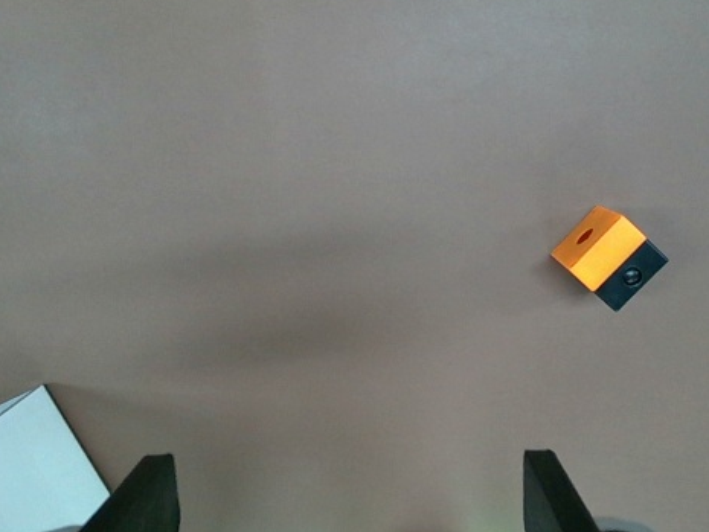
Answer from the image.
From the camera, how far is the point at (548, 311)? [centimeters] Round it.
Somewhere near 63 centimeters.
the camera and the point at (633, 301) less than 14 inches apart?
No
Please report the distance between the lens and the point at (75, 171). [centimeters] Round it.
I'd estimate 63 centimeters.
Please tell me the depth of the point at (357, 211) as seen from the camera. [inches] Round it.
About 24 inches.
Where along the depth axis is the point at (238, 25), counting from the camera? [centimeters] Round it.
Looks like 59 centimeters.
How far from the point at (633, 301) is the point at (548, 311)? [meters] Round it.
My estimate is 0.09 meters.
